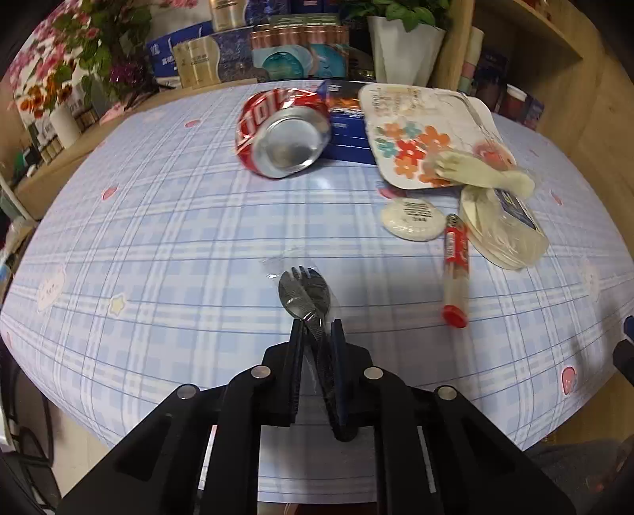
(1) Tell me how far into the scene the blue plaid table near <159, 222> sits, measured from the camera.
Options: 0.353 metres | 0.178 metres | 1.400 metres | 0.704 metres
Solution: 0.178 metres
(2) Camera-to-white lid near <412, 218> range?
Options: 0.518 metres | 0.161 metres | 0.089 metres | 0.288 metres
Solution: 0.161 metres
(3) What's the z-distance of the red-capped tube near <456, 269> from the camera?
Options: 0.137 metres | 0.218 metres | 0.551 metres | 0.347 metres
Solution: 0.137 metres
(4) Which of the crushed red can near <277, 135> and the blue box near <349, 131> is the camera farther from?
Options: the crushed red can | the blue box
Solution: the blue box
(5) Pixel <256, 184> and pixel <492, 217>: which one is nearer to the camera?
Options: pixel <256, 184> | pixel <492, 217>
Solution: pixel <492, 217>
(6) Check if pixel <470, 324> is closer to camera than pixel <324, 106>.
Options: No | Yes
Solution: Yes
